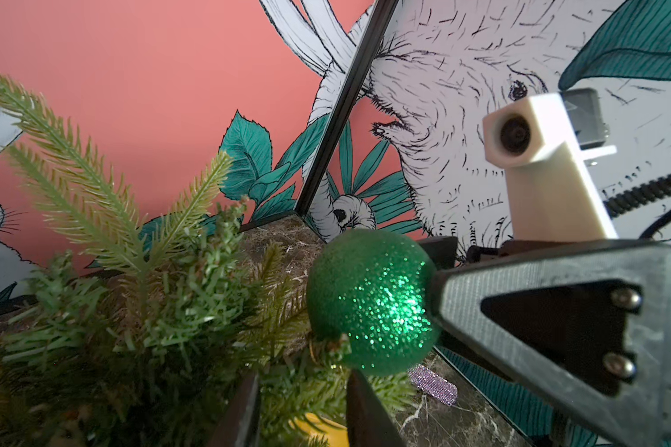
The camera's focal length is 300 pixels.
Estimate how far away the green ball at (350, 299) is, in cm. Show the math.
Actual size ≈ 4.4 cm
Endpoints: (306, 295), (425, 307)
Apparent size = √((425 − 306)² + (307 − 295)²) = 120 px
Depth = focal length × actual size / apparent size = 300 × 4.4 / 120 = 11.0 cm
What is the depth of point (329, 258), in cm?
11.9
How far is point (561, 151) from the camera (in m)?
0.136
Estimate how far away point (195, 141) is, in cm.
52.5
